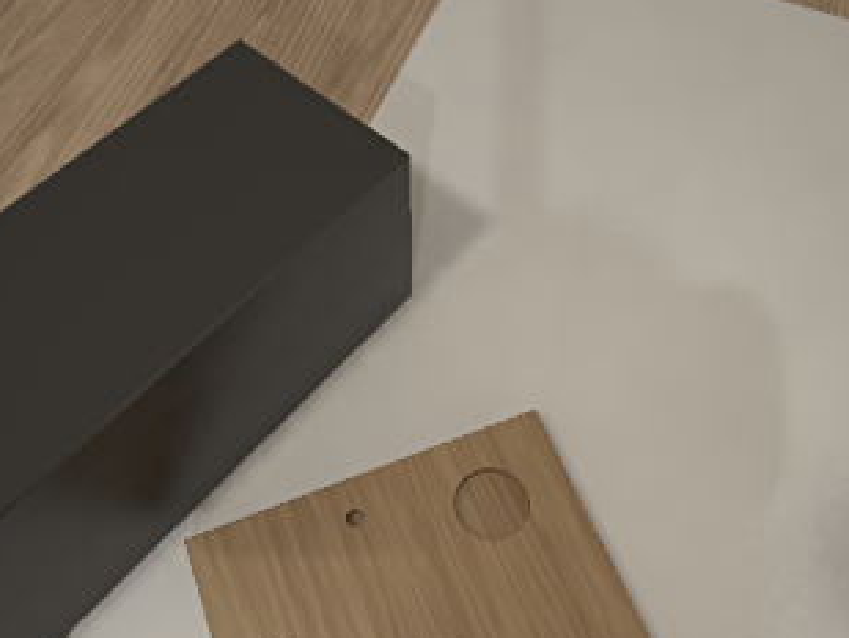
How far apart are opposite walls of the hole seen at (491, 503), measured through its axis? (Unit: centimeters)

2.4

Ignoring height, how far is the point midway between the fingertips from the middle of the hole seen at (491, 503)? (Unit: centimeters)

6.8

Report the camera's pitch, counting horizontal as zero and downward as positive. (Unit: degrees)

59

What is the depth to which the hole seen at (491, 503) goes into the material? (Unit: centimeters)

0.5

